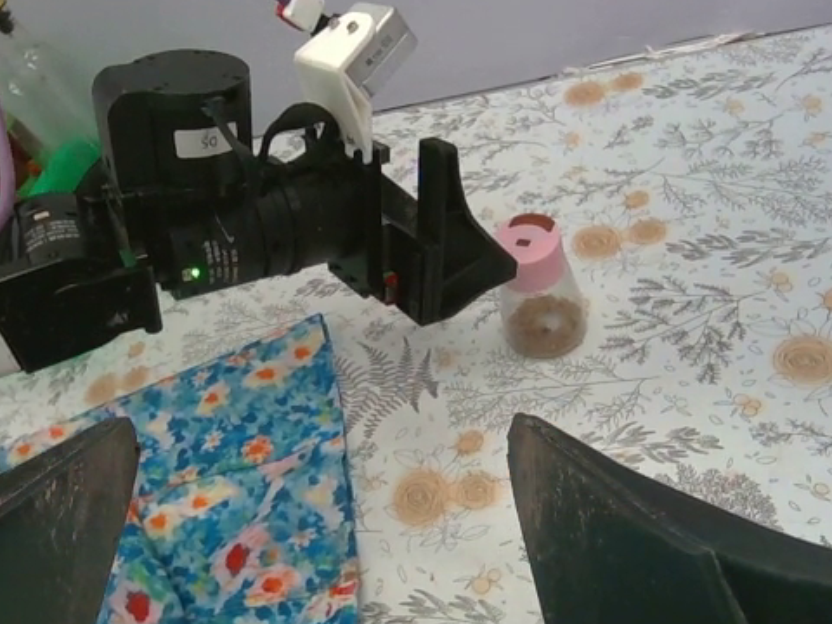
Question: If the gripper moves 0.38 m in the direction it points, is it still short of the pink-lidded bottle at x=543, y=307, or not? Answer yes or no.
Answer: no

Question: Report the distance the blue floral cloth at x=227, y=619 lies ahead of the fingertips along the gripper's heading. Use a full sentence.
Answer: The blue floral cloth at x=227, y=619 lies ahead of the gripper tips, along the gripper axis, by 83 mm.

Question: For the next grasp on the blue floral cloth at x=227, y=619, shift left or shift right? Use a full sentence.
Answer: To line up with the blue floral cloth at x=227, y=619, the gripper must shift left.

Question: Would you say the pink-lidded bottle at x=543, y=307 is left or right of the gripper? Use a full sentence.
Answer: To grasp the pink-lidded bottle at x=543, y=307, the jaws have to slide right.

